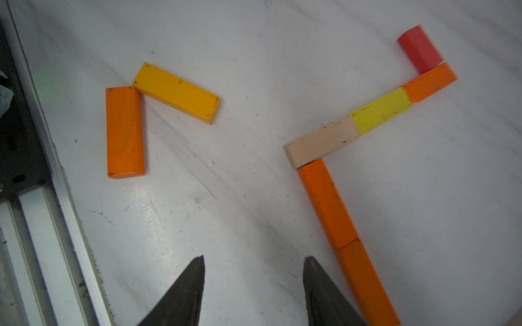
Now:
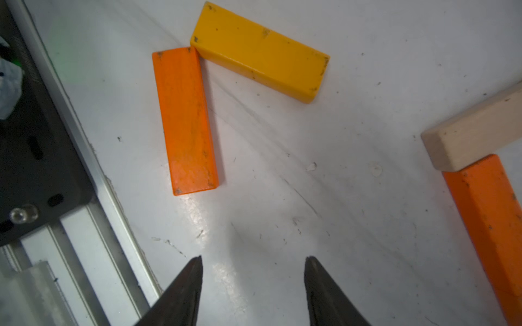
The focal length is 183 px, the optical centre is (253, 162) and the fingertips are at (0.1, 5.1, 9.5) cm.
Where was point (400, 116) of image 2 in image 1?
[270, 135]
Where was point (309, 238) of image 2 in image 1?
[206, 213]
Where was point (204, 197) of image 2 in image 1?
[133, 182]
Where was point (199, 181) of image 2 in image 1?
[127, 168]
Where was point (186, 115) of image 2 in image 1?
[123, 126]
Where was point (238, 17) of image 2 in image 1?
[163, 72]
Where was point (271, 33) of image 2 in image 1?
[183, 82]
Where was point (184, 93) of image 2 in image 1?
[124, 113]
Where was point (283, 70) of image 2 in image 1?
[190, 103]
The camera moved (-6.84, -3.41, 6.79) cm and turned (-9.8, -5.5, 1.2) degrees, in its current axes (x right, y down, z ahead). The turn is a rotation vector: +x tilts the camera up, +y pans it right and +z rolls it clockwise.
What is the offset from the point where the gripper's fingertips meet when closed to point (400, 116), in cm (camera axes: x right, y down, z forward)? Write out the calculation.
In image 1: (270, 135)
Lens distortion: small
Without the rotation = (270, 135) rotated by (9.8, 5.5, -1.2) degrees = (288, 101)
Shift in x = 288 - 400 = -112 px
Pixels from centre = 288 - 253 = 35 px
Depth = (focal length · move right - pixels from centre · move ahead) / shift = (183 · (-6.84) - 35 · 6.79) / (-112) = (-1251.72 - 237.65) / (-112) = -1489.37 / (-112) = 13.3 cm
Right of the camera ≈ 10.7 cm
Down from the camera ≈ -3.1 cm
From the fingertips = (right, down, depth) - fingertips = (10.7, -3.1, 13.3) - (0.1, 5.1, 9.5) = (10.6, -8.2, 3.8) cm
Between the fingers? no
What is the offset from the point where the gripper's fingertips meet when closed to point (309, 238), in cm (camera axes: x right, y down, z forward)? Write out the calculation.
In image 1: (206, 213)
Lens distortion: small
Without the rotation = (206, 213) rotated by (9.8, 5.5, -1.2) degrees = (226, 181)
Shift in x = 226 - 309 = -83 px
Pixels from centre = 226 - 253 = -27 px
Depth = (focal length · move right - pixels from centre · move ahead) / shift = (183 · (-6.84) - (-27) · 6.79) / (-83) = (-1251.72 - (-183.33)) / (-83) = -1068.39 / (-83) = 12.9 cm
Right of the camera ≈ 3.9 cm
Down from the camera ≈ 5.0 cm
From the fingertips = (right, down, depth) - fingertips = (3.9, 5.0, 12.9) - (0.1, 5.1, 9.5) = (3.8, -0.1, 3.4) cm
Between the fingers? no
